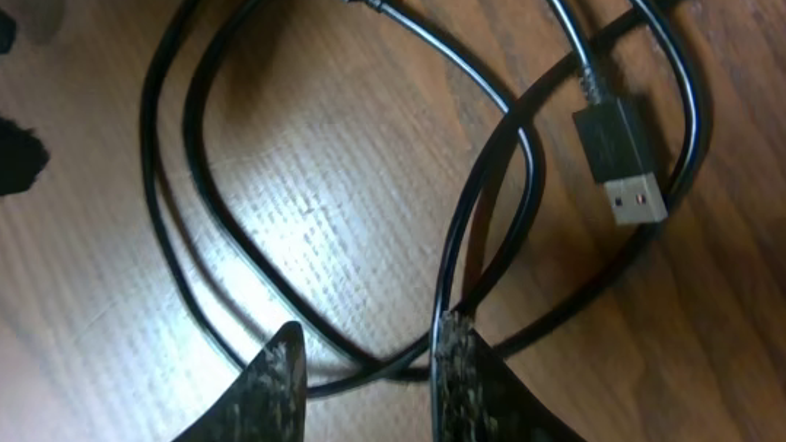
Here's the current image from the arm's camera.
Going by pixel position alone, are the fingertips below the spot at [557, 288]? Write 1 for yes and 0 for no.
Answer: 1
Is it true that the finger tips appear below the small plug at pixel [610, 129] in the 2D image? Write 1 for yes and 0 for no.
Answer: 1
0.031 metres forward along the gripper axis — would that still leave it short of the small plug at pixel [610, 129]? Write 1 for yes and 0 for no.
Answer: 1
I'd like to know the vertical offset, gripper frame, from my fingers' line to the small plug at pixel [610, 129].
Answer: up: 0.037 metres
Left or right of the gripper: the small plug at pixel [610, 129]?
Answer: right
